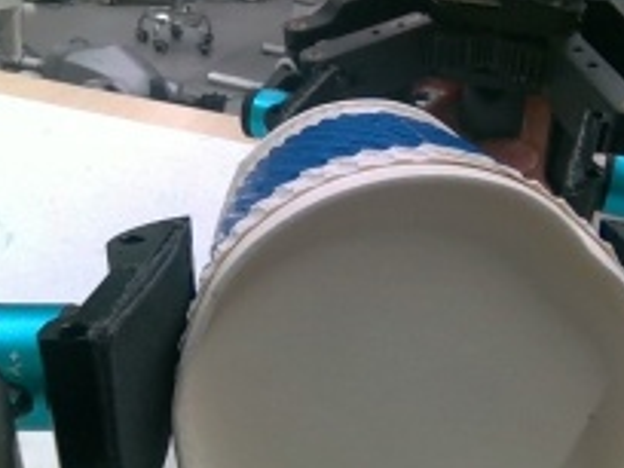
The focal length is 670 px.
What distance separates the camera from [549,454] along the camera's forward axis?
81mm

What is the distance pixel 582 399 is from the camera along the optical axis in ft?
0.261

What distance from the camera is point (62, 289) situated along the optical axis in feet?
1.083

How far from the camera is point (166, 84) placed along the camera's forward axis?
208.4 cm

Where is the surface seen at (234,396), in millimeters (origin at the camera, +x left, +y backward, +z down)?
(10, -82, 20)

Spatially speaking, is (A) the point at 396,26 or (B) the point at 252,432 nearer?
(B) the point at 252,432

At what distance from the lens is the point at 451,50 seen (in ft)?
0.721

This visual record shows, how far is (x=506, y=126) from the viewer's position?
23.7cm

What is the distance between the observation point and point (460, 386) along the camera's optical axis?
0.080m

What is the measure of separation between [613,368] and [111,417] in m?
0.059

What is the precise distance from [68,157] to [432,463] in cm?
43.3

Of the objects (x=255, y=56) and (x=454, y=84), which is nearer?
(x=454, y=84)

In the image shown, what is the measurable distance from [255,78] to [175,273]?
10.052ft

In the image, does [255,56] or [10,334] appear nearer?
[10,334]

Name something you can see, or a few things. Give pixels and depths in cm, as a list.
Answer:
- white-and-blue ribbed paper cup (417, 383): 8.0 cm

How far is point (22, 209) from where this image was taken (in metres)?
0.393

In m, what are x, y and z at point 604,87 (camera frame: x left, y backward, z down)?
(-0.082, -0.185, -0.041)

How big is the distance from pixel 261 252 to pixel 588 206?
0.398 feet
